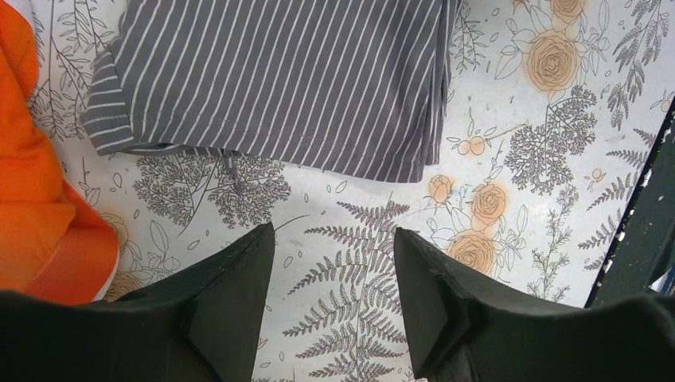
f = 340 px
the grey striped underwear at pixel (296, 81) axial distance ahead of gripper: 10.4 cm.
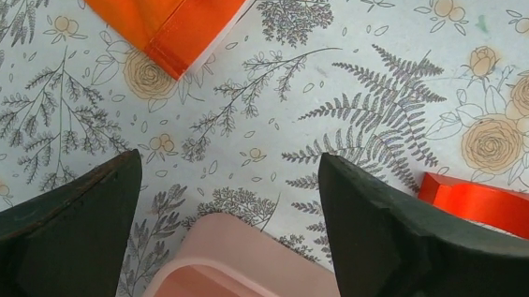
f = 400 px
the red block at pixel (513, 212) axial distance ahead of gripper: 3.8 cm.
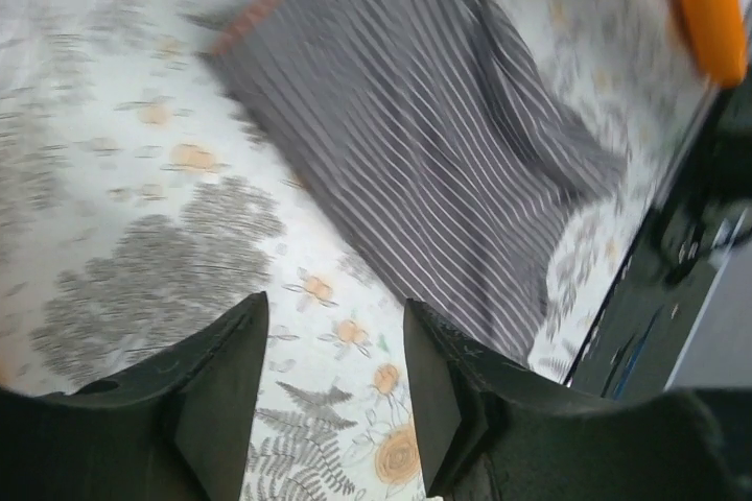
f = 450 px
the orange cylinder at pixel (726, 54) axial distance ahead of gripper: 27.5 cm.
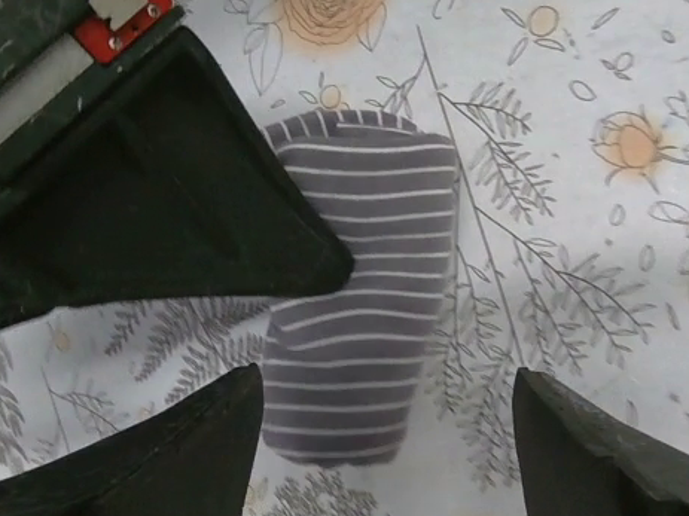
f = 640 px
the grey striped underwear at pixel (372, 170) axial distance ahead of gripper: 7.6 cm.
